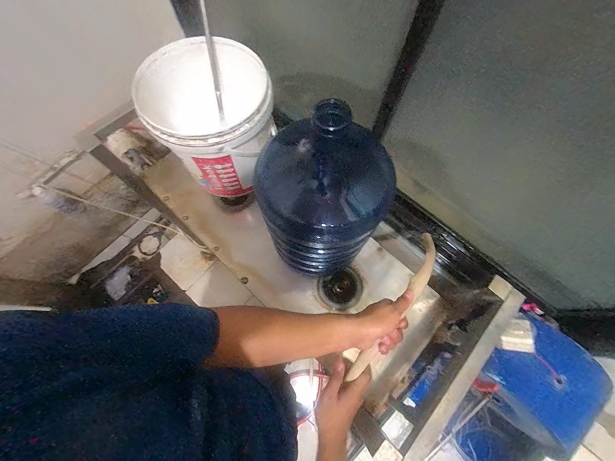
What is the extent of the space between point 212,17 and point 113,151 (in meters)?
0.655

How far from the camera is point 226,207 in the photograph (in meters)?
0.825

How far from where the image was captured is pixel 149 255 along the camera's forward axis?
1449 mm

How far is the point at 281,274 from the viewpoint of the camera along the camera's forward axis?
0.739m

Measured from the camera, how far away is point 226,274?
142.7 centimetres

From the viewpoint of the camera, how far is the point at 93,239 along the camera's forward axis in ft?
3.983

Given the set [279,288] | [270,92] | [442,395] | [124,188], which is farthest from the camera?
[124,188]

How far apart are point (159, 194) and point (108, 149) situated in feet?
1.213

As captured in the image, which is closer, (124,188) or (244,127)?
(244,127)

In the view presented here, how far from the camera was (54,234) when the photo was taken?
1.058 metres

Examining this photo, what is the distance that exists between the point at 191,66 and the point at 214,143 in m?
0.254

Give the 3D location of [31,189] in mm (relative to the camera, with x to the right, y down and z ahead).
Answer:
(-931, -138, 879)

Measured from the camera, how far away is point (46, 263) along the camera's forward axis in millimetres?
1127

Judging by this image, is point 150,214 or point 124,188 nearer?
point 124,188

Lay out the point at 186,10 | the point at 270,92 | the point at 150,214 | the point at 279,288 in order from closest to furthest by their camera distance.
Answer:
the point at 270,92 < the point at 279,288 < the point at 186,10 < the point at 150,214

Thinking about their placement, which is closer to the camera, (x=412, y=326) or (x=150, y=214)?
(x=412, y=326)

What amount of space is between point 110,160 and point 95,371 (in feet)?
2.545

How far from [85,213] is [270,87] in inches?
39.13

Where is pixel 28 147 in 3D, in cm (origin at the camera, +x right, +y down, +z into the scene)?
(-87.9, -26.0, 82.2)

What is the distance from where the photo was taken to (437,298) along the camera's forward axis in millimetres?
760

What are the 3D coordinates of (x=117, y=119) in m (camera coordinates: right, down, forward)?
(-0.512, -0.298, 0.700)

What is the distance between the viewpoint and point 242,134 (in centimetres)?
58.2

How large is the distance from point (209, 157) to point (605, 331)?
945 mm
